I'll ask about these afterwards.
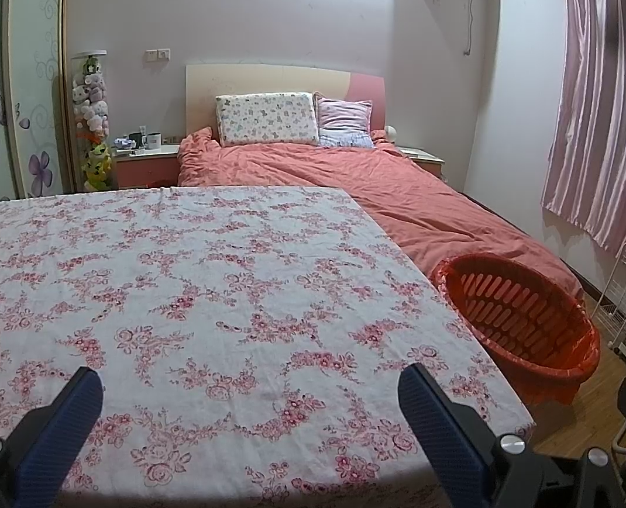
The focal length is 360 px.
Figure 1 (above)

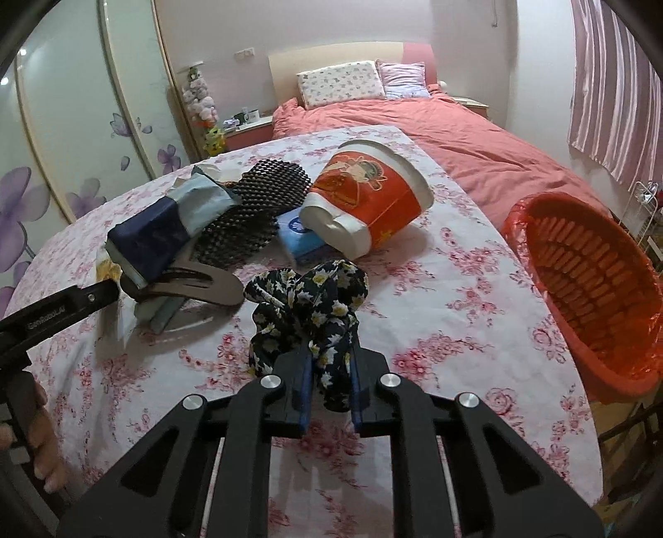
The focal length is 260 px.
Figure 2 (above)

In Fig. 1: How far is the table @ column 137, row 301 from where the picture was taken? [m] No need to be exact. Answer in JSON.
{"value_m": 0.3}
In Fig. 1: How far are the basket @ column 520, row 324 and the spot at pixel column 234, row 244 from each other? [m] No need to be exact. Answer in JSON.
{"value_m": 0.5}
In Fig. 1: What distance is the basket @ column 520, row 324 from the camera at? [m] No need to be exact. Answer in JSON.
{"value_m": 0.5}
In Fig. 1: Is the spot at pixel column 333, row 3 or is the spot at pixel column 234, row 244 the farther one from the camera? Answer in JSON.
{"value": "spot at pixel column 333, row 3"}
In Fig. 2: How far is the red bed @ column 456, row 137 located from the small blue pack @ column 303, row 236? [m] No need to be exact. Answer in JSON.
{"value_m": 1.2}
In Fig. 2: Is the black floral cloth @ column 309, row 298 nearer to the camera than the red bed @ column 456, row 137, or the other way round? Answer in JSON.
{"value": "black floral cloth"}
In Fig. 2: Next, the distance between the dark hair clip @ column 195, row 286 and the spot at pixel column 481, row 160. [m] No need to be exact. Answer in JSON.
{"value_m": 1.1}
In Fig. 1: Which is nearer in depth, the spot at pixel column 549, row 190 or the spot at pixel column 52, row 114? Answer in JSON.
{"value": "spot at pixel column 52, row 114"}
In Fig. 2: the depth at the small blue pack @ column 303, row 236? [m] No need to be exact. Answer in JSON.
{"value_m": 0.2}
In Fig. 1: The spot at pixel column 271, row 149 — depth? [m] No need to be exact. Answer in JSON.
{"value_m": 2.1}
